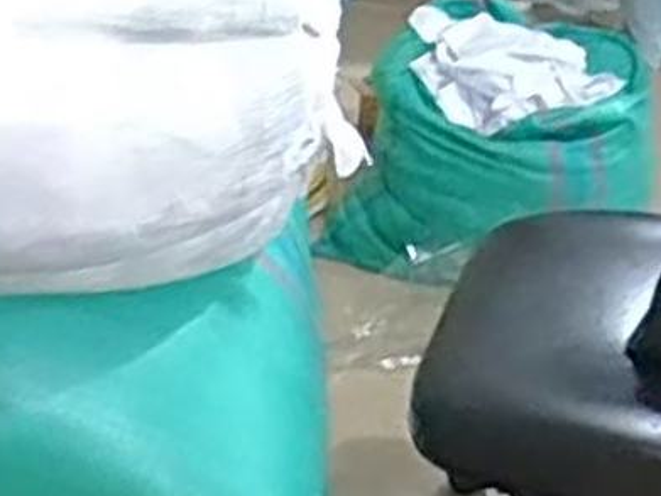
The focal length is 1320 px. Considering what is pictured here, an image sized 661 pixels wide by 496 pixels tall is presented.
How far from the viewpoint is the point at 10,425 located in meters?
1.011

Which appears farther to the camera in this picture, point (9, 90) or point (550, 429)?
point (550, 429)

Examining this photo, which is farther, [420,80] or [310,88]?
[420,80]

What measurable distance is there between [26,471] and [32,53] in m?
0.345

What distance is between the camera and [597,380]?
50.83 inches

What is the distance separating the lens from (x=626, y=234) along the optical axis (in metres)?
1.473

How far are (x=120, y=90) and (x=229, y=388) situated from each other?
0.309 m

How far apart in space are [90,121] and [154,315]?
230 mm

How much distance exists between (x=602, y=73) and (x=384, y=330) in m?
0.556

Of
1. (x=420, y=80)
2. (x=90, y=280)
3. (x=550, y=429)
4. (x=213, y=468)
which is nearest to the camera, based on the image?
(x=90, y=280)

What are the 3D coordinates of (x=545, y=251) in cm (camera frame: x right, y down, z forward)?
(24.3, 0.4, 149.8)

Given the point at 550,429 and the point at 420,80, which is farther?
the point at 420,80

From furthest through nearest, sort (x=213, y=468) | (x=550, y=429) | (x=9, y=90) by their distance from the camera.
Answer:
(x=550, y=429) → (x=213, y=468) → (x=9, y=90)

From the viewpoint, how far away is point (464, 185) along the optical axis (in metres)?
2.027

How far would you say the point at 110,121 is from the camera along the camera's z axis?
0.878 meters

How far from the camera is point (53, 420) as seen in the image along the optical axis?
1.018m

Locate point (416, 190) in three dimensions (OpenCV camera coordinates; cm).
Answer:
(13.8, -9.2, 211.7)

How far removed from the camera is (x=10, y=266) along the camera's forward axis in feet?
2.965

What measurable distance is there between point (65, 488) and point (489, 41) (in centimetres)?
130.9

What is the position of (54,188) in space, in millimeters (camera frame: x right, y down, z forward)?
(-184, -40, 885)

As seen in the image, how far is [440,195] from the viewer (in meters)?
2.042

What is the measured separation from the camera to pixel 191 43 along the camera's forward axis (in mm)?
879

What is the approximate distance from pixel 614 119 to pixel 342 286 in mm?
500
